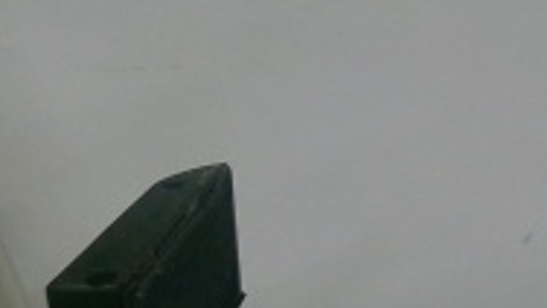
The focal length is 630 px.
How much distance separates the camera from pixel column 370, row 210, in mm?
About 211 mm.

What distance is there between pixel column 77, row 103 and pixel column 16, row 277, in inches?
About 3 in.

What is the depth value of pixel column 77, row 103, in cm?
About 26 cm.

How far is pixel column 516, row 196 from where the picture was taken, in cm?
About 21 cm.

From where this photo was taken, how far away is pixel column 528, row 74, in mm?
About 255 mm.

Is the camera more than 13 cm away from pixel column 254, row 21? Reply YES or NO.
YES.

